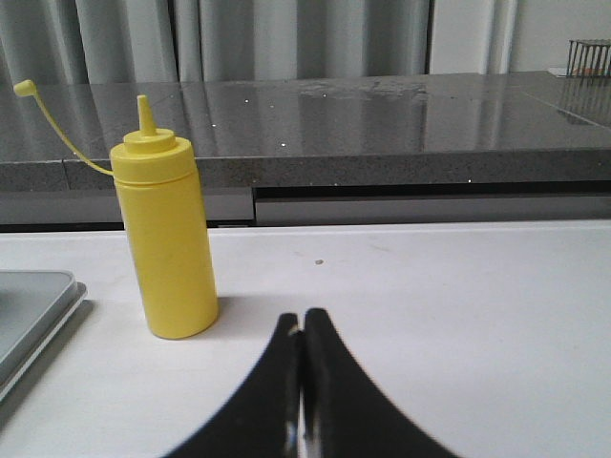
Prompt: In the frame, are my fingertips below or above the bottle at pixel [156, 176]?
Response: below

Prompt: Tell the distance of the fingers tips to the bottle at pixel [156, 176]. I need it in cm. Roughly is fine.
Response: 26 cm

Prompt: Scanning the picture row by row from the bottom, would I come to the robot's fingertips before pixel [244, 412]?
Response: no

